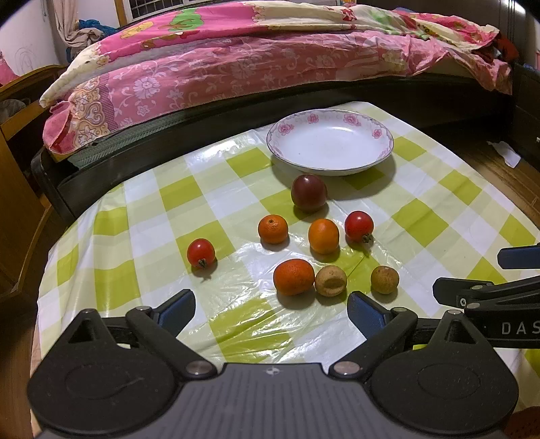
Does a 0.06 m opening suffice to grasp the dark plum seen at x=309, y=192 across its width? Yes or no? Yes.
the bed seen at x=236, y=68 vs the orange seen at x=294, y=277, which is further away bed
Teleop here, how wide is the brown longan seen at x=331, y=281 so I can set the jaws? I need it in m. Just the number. 0.028
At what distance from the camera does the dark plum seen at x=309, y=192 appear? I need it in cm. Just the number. 27.0
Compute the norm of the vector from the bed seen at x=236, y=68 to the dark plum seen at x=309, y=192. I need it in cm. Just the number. 26.9
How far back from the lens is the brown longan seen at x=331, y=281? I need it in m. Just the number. 0.206
